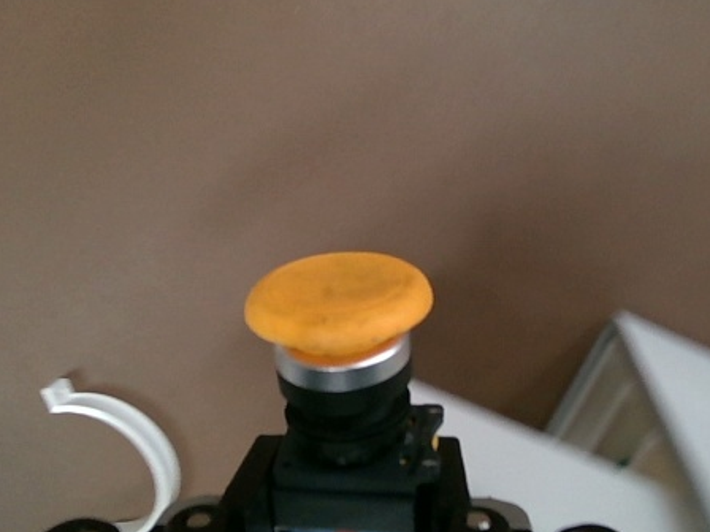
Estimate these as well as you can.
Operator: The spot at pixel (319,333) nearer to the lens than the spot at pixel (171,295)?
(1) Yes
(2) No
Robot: 1
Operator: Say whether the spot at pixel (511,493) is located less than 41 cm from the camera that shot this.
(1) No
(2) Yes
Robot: 2
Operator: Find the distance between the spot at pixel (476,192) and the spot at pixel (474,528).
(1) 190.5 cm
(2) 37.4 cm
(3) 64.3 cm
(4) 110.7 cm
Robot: 2
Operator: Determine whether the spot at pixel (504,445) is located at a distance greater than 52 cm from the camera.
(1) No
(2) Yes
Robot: 1
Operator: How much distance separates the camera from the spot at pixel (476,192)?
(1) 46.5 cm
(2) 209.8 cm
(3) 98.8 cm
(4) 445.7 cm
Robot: 1
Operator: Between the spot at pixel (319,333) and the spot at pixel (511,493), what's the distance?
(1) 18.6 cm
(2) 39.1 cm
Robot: 1
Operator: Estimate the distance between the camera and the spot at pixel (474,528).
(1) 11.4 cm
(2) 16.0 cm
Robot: 1
